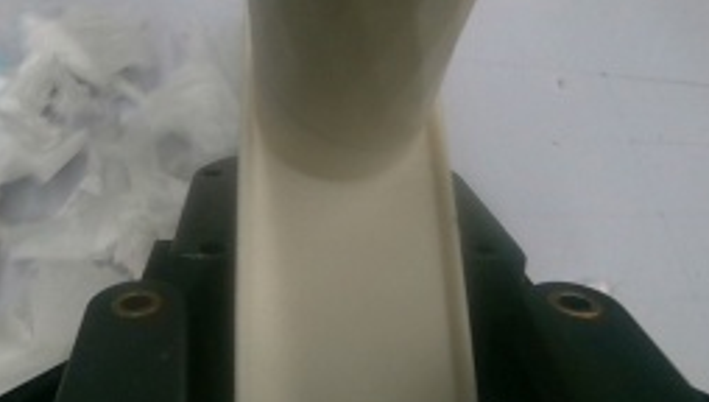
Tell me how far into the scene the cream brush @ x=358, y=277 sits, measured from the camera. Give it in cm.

8.0 centimeters

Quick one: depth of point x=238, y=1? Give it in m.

0.187 meters

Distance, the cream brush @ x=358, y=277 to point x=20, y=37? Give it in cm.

12.6 centimeters

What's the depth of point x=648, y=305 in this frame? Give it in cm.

20.6 centimeters

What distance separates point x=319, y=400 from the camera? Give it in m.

0.071 meters

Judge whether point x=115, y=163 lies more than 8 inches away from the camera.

no

